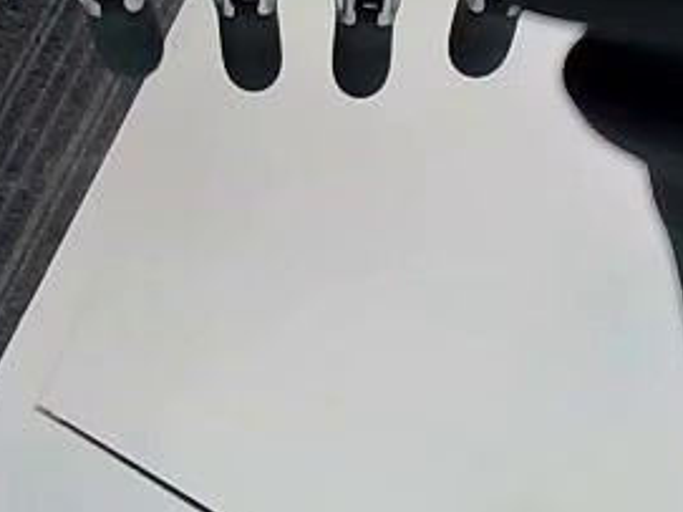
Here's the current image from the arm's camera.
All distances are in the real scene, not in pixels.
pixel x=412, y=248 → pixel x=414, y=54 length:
132mm
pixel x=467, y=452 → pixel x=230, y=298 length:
208mm
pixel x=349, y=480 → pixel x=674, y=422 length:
144mm
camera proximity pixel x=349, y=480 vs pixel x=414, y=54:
pixel x=349, y=480
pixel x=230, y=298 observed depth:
474mm
